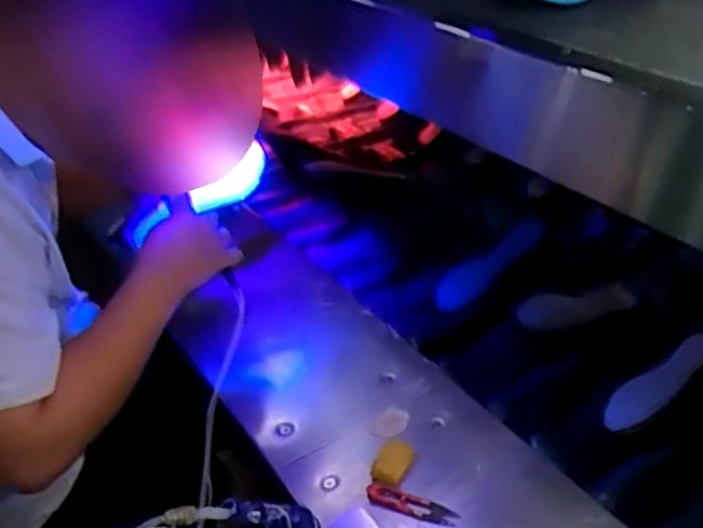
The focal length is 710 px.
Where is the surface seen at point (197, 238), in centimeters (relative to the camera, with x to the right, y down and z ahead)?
(-18.2, -2.7, 96.9)

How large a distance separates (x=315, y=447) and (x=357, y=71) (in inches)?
24.58

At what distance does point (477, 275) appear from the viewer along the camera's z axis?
1146mm

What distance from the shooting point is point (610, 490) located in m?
0.757

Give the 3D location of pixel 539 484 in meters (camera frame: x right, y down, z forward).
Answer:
(0.197, 0.232, 0.710)

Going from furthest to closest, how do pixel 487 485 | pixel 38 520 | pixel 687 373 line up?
pixel 38 520, pixel 687 373, pixel 487 485

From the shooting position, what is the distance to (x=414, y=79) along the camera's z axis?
1.178 m

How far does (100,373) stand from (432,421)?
352 mm

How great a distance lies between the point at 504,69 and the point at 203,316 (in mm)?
584

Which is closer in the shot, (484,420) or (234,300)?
(484,420)

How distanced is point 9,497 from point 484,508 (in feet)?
1.777

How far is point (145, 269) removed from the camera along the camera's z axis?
930 millimetres

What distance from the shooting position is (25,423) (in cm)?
76.1

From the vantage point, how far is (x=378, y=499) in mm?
742

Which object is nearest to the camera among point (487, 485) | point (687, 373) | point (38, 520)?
point (487, 485)

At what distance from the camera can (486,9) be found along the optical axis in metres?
0.821

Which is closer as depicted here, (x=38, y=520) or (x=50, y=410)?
(x=50, y=410)

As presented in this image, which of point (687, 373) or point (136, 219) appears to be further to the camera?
point (136, 219)

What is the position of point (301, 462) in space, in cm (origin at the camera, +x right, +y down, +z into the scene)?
(-5.3, 22.8, 82.4)

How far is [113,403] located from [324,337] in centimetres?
34.5

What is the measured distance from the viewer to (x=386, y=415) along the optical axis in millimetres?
854

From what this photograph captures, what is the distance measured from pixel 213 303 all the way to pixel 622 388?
0.617 meters

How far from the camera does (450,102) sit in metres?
1.194
